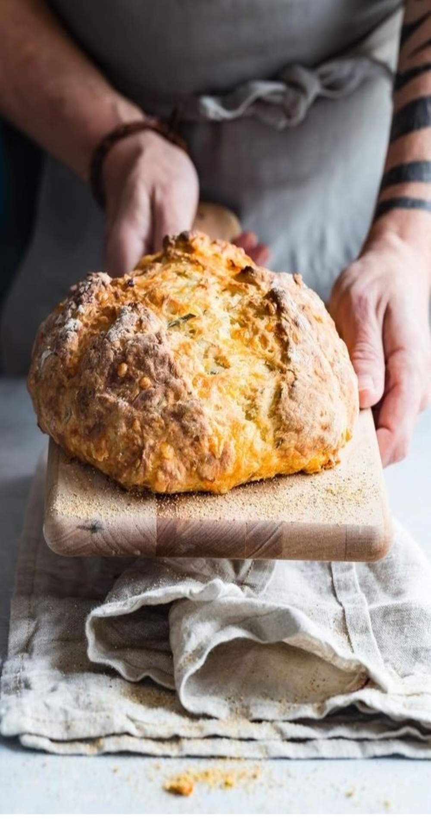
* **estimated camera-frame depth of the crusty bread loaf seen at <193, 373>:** 36.5 inches
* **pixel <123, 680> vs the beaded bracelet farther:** The beaded bracelet
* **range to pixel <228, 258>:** 40.5 inches
